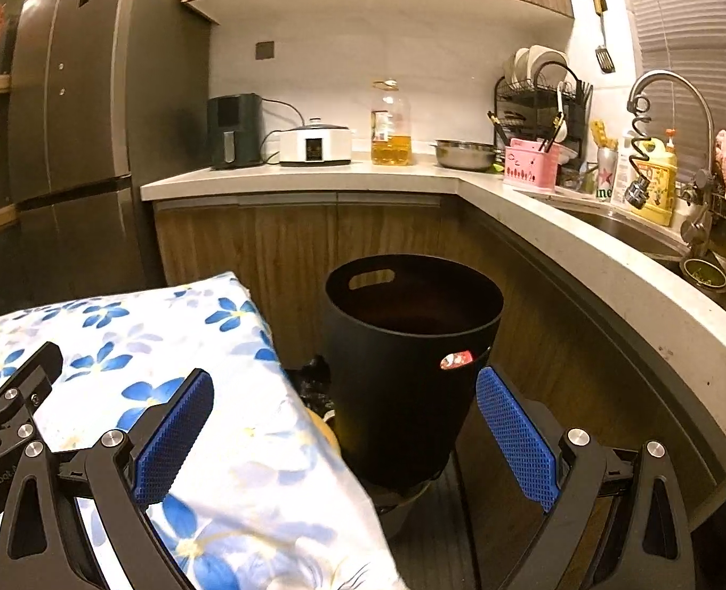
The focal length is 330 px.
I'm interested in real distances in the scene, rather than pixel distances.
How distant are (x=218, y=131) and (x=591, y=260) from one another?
1214mm

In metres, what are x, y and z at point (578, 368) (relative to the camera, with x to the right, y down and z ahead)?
(0.283, 0.099, 0.350)

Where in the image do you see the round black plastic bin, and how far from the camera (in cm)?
[410, 368], 31.2 cm

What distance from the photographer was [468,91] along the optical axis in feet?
3.890

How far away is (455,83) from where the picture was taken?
1.172 metres

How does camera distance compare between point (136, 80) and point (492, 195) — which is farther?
point (136, 80)

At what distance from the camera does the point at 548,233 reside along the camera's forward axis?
0.391m

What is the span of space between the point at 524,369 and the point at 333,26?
145.8 centimetres

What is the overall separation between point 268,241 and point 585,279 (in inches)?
32.76

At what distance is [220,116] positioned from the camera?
1013 millimetres

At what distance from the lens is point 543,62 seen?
0.790 m

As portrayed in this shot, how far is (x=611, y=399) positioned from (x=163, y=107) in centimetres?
138.1

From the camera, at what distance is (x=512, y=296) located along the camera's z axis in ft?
1.876

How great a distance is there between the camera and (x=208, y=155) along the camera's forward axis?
4.128ft

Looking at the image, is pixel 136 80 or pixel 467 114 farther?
pixel 467 114

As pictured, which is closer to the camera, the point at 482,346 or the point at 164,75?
the point at 482,346

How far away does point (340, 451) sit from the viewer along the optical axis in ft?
1.531

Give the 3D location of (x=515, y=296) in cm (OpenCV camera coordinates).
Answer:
(28.3, 0.4, 55.8)
